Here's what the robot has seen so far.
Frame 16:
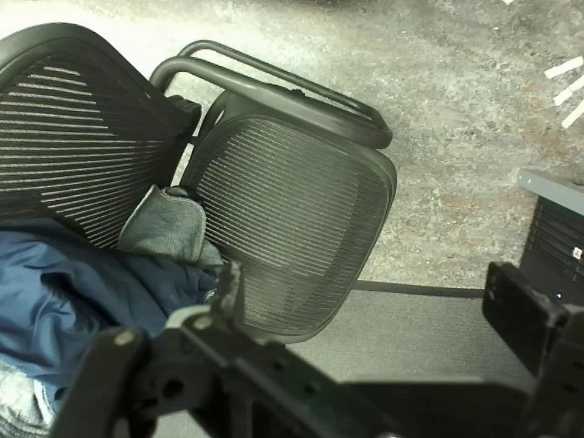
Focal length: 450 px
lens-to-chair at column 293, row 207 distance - 0.98 m
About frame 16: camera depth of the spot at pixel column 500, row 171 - 1.41 m
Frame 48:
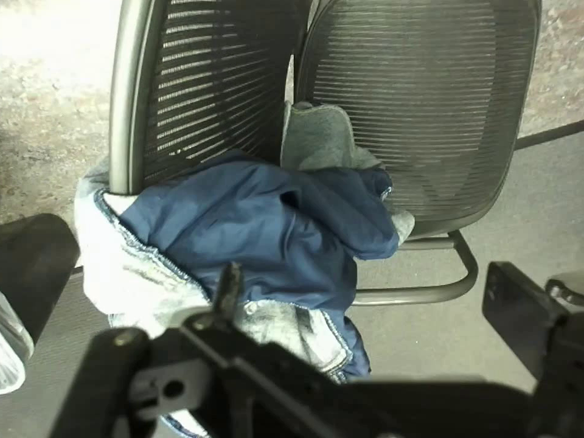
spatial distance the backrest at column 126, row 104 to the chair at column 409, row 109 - 0.66 m
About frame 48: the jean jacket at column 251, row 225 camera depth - 0.39 m
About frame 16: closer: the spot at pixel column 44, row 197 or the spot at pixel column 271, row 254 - The spot at pixel column 44, row 197
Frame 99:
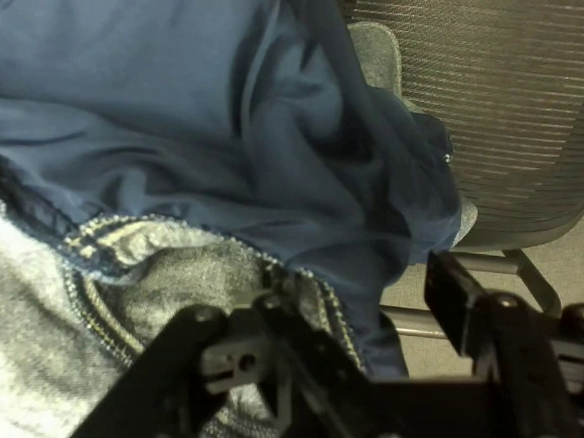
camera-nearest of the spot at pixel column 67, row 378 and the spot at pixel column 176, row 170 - The spot at pixel column 176, row 170
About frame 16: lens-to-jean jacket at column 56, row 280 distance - 0.48 m
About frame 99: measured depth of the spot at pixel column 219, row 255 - 0.20 m
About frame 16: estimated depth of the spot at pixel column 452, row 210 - 1.44 m
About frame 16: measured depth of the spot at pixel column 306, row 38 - 1.24 m
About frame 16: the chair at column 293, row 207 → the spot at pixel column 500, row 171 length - 0.78 m
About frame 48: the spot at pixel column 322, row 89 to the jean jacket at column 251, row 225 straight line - 0.56 m
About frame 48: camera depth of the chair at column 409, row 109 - 0.87 m
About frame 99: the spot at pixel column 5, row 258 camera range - 0.16 m
